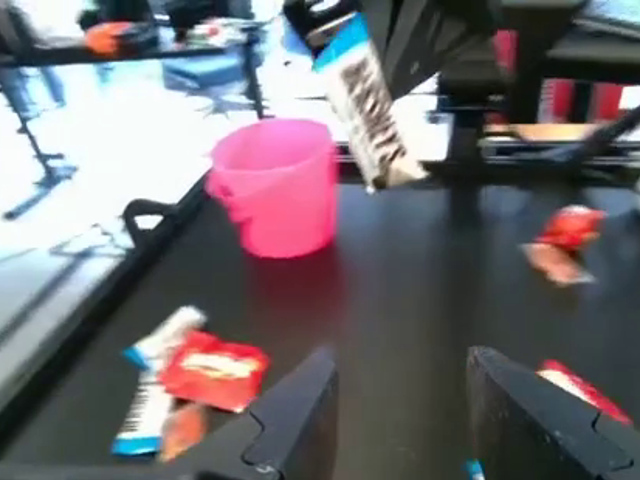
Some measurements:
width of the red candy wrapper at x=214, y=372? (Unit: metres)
About 0.083 metres

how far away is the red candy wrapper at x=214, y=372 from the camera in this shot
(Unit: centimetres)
About 42.8 centimetres

